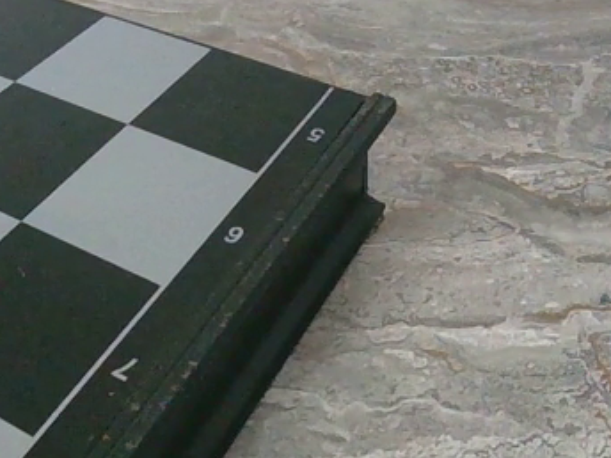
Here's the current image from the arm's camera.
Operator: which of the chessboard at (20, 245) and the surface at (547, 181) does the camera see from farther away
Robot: surface at (547, 181)
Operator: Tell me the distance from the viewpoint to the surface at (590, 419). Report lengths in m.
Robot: 0.170
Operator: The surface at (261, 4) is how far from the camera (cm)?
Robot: 30.5
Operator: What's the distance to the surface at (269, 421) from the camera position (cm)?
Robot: 17.1
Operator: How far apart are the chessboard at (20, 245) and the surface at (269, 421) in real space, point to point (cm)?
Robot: 7.2
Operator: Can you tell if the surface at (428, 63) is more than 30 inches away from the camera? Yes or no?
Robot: No
